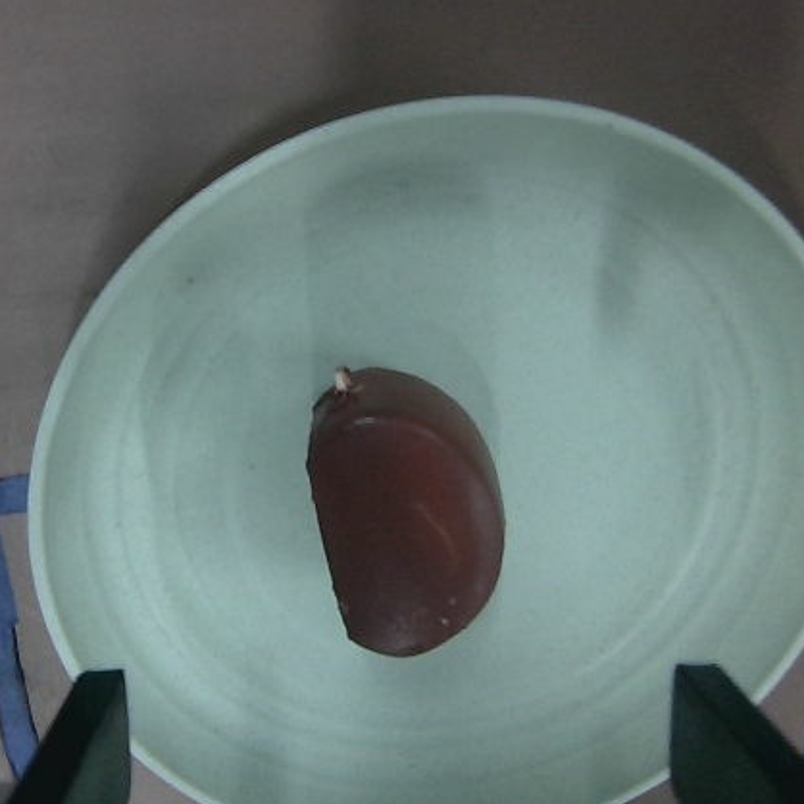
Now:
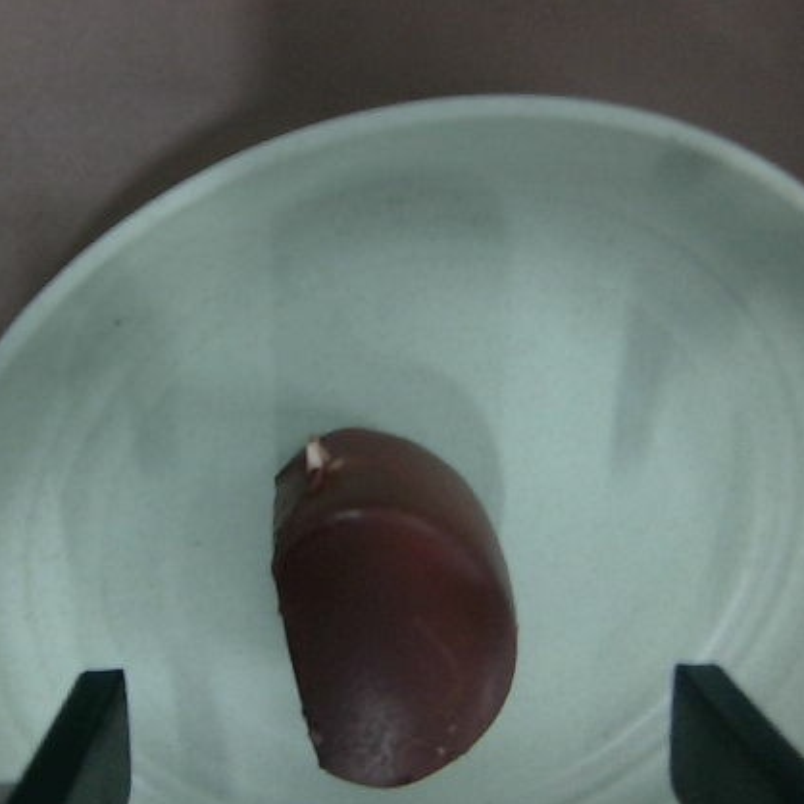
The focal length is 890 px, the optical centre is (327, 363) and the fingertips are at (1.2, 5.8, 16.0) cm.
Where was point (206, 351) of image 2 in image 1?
[258, 306]
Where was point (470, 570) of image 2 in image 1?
[462, 467]
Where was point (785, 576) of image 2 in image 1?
[748, 502]
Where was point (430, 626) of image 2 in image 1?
[431, 510]
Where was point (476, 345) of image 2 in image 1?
[472, 302]
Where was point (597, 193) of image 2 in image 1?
[561, 174]
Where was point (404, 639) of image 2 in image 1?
[410, 521]
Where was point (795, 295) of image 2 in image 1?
[727, 254]
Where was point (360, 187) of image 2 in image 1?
[375, 173]
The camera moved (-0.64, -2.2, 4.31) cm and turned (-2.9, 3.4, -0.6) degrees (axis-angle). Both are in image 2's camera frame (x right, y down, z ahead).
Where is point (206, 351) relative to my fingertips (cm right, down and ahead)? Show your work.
In image 1: (258, 306)
Lens distortion: small
Without the rotation = (258, 306) rotated by (2.9, -3.4, 0.6) degrees = (205, 259)
Disparity in y = 259 - 351 = -92 px
Pixels from centre = 259 - 363 = -104 px
Depth = (focal length · move down - pixels from centre · move ahead) / disparity = (890 · (-2.2) - (-104) · 4.31) / (-92) = (-1958 - (-448.24)) / (-92) = -1509.76 / (-92) = 16.4 cm
Right of the camera = (x - centre x) · depth / focal length = (206 - 327) · 16.4 / 890 = -2.2 cm
Down from the camera = (y - centre y) · depth / focal length = (351 - 363) · 16.4 / 890 = -0.2 cm
From the fingertips = (right, down, depth) - fingertips = (-2.2, -0.2, 16.4) - (1.2, 5.8, 16.0) = (-3.4, -6.0, 0.4) cm
Between the fingers? no
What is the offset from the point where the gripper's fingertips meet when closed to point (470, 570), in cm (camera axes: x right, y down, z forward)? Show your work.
In image 1: (462, 467)
Lens distortion: small
Without the rotation = (462, 467) rotated by (2.9, -3.4, 0.6) degrees = (407, 422)
Disparity in y = 422 - 570 = -148 px
Pixels from centre = 422 - 363 = 59 px
Depth = (focal length · move down - pixels from centre · move ahead) / disparity = (890 · (-2.2) - 59 · 4.31) / (-148) = (-1958 - 254.29) / (-148) = -2212.29 / (-148) = 14.9 cm
Right of the camera = (x - centre x) · depth / focal length = (470 - 327) · 14.9 / 890 = 2.4 cm
Down from the camera = (y - centre y) · depth / focal length = (570 - 363) · 14.9 / 890 = 3.5 cm
From the fingertips = (right, down, depth) - fingertips = (2.4, 3.5, 14.9) - (1.2, 5.8, 16.0) = (1.2, -2.3, -1.1) cm
Between the fingers? no
